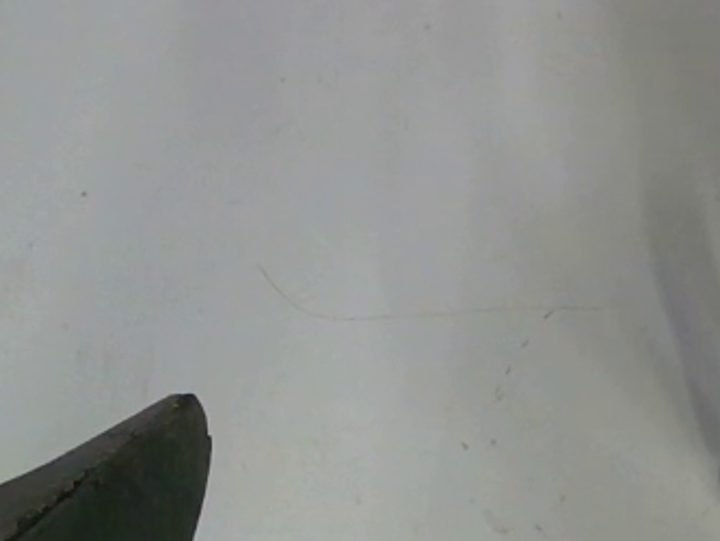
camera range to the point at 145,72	50.4 cm
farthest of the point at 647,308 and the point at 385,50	the point at 385,50
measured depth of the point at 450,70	50.1 cm
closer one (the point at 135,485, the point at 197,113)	the point at 135,485
